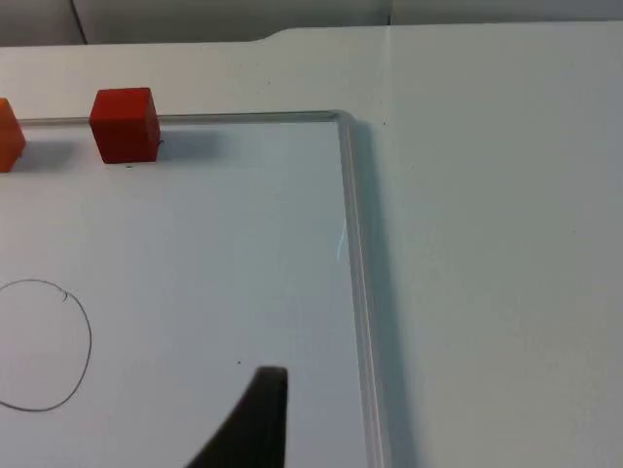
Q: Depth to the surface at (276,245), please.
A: ~19.5 inches
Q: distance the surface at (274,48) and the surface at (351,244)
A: ~12.9 inches
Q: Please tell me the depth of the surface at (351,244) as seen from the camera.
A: ~19.5 inches
